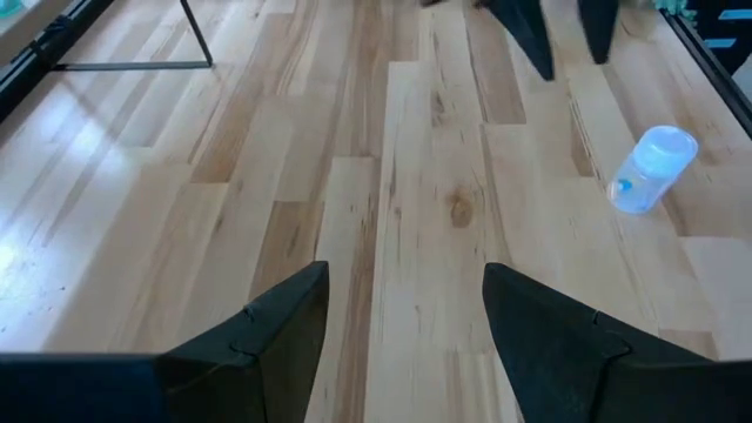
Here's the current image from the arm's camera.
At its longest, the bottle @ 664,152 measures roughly 2.6 inches.
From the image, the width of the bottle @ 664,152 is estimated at 1.3 inches.
